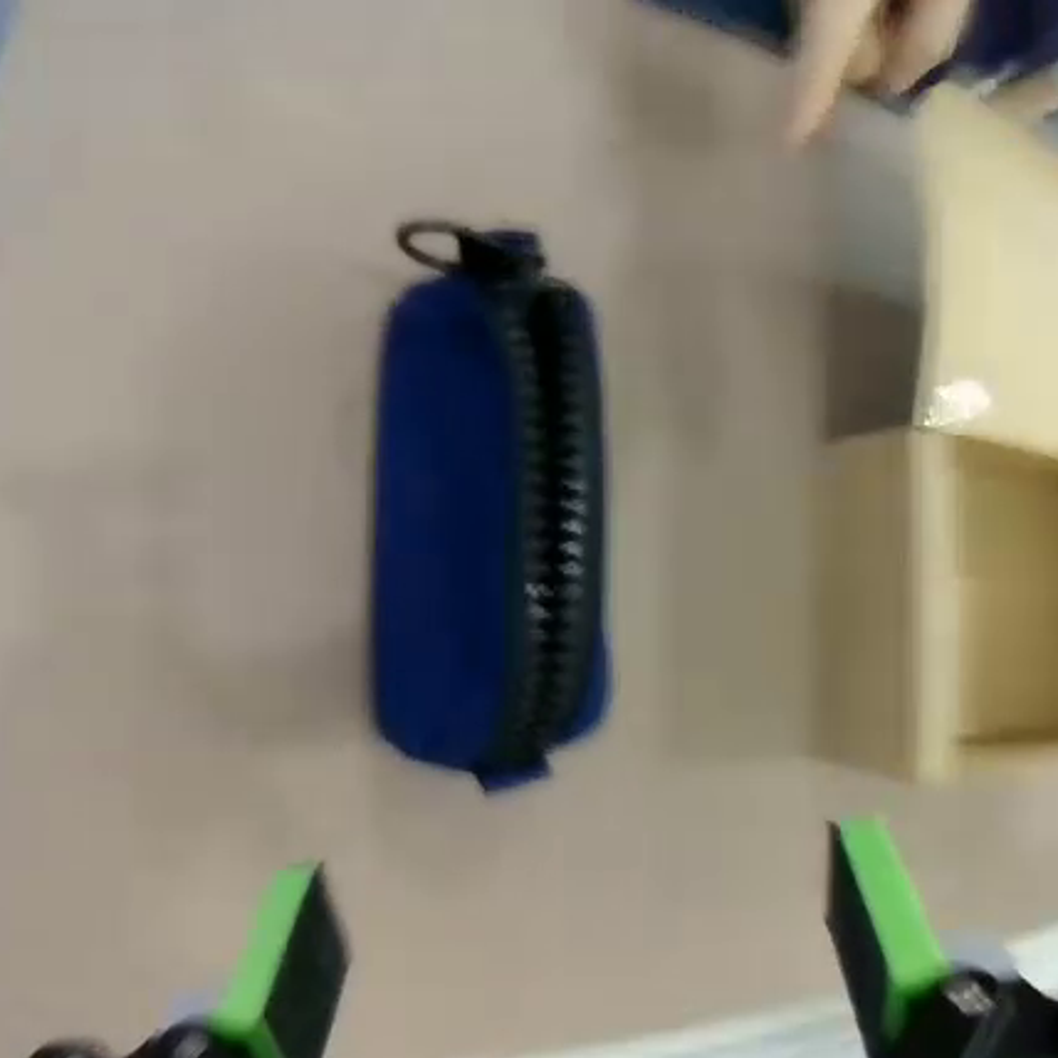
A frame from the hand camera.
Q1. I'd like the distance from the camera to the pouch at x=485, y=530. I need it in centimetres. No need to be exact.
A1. approximately 33cm

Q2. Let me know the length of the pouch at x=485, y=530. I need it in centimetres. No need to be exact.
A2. approximately 22cm

